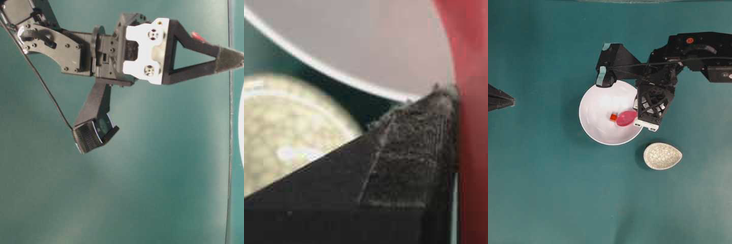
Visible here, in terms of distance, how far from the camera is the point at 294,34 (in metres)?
0.202

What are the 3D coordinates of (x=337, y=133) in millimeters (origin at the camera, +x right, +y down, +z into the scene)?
(-9, 4, 265)

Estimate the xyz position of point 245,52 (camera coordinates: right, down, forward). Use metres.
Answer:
(-0.044, -0.026, 0.292)

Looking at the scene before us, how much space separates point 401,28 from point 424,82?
0.020 meters

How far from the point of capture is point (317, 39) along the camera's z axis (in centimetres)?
20.4

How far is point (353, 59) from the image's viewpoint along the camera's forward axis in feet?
0.666

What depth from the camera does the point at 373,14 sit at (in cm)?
21.1

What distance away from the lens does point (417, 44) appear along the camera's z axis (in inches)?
8.13

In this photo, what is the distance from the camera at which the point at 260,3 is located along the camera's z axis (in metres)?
0.203

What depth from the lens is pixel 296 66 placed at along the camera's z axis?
286mm

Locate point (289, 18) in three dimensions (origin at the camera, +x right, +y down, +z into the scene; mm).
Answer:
(-20, -27, 204)

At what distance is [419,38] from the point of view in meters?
0.207

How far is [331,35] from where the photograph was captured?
0.206m
